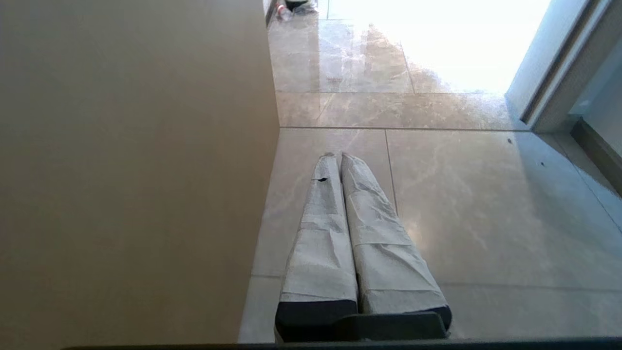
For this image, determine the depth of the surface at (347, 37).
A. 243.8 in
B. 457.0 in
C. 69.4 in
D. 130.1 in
C

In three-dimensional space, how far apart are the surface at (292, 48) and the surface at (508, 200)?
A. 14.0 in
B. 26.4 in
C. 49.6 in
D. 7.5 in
C

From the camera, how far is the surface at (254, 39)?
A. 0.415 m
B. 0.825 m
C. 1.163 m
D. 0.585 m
B

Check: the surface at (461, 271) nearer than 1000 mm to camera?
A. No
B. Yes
B

